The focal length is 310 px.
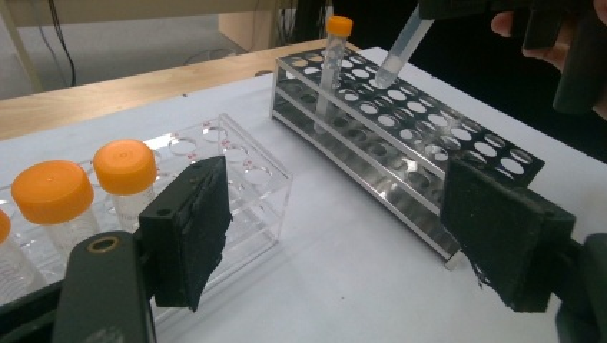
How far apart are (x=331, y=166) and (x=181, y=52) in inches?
75.42

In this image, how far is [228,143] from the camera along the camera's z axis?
0.210 metres

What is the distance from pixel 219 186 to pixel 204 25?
254.1 cm

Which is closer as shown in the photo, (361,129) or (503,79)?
(361,129)

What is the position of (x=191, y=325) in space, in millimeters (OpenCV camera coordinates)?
(-68, 95, 189)

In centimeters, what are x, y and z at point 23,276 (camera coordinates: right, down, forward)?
(-10.0, 3.8, 11.1)

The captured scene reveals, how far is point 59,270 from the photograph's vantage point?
122 mm

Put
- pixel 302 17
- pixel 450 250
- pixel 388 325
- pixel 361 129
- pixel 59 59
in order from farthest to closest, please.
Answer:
pixel 59 59 > pixel 302 17 > pixel 361 129 > pixel 450 250 > pixel 388 325

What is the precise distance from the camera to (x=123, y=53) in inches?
70.07

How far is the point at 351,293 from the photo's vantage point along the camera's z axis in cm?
22.3

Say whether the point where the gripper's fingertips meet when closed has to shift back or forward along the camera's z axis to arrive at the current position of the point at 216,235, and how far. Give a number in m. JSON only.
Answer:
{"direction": "back", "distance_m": 0.022}

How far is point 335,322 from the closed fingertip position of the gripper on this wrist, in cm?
13.4

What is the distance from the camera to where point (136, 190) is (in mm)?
118

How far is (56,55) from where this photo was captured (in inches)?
62.87

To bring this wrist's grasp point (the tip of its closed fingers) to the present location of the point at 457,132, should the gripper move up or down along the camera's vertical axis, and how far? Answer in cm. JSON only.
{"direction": "up", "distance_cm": 4.0}

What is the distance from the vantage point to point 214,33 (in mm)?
2200

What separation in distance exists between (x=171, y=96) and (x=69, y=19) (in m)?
1.168

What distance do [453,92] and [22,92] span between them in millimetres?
1768

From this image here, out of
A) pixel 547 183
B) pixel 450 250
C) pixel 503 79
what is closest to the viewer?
pixel 450 250

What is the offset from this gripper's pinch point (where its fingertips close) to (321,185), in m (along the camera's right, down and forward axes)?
(0.008, 0.007, 0.185)

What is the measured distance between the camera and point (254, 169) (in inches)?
7.80

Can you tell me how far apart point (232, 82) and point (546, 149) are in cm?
45.0

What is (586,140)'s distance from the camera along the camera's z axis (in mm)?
850

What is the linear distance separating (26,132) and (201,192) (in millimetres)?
338

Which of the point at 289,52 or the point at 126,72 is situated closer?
the point at 289,52

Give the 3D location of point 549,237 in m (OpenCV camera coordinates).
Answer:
(0.053, 0.014, 0.066)

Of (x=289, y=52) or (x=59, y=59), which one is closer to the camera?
(x=289, y=52)
